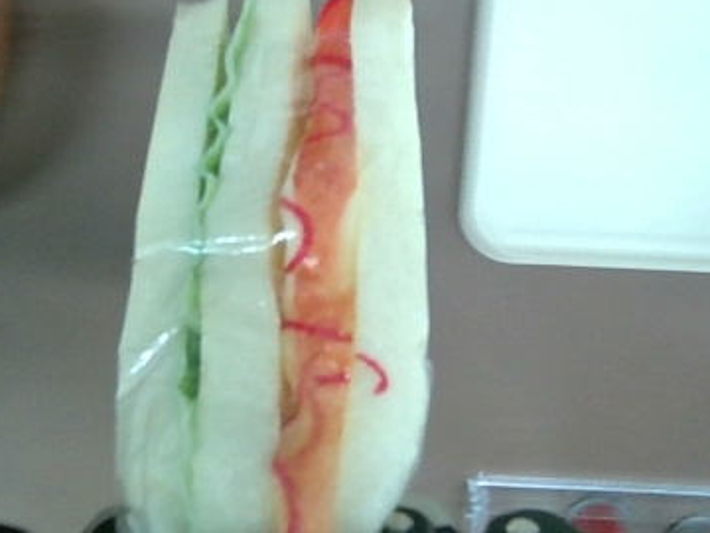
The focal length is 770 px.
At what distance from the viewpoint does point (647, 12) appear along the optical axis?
40.4 cm

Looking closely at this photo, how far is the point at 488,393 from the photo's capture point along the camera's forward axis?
1.705 ft

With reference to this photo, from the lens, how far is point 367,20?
0.14 m

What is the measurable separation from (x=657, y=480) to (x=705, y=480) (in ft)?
0.11

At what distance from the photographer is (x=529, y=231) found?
46.4cm

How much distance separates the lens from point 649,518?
0.55 meters

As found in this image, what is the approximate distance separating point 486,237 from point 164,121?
354mm

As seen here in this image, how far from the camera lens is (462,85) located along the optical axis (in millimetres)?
431

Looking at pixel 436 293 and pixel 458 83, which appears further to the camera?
pixel 436 293

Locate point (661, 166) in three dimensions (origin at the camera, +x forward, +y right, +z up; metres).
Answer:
(0.442, 0.182, 0.059)

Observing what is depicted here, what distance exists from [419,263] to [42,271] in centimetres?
43.5

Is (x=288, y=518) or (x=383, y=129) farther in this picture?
(x=383, y=129)

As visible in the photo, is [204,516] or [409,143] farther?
[409,143]

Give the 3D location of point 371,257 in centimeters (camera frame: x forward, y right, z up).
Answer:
(11.7, 0.3, 0.2)

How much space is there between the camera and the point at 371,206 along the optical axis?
12.0 cm

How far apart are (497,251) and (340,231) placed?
0.36 m

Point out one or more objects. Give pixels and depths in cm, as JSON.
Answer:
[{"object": "sandwich", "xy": [275, 304], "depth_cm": 11.2}]

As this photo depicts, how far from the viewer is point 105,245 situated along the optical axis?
1.601ft
